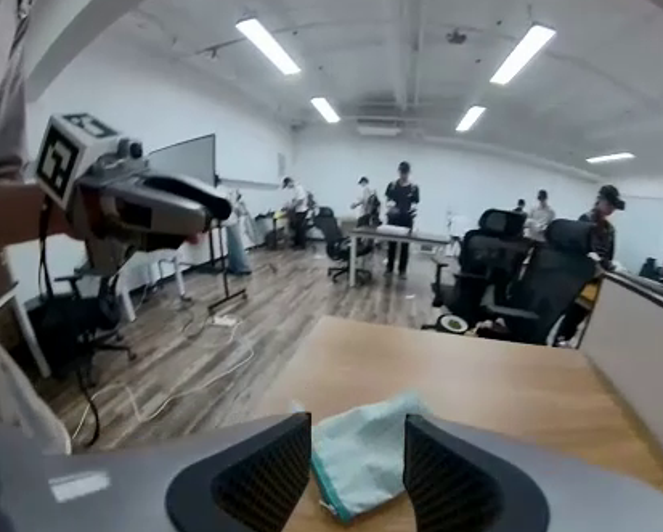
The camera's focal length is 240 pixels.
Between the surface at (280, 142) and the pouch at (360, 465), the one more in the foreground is the pouch at (360, 465).
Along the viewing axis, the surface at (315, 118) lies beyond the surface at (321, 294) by 2.7 m.
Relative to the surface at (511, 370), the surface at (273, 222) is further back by 5.1 m.
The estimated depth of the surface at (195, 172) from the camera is 2.3 m.
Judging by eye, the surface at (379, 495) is 0.2 m from the camera.
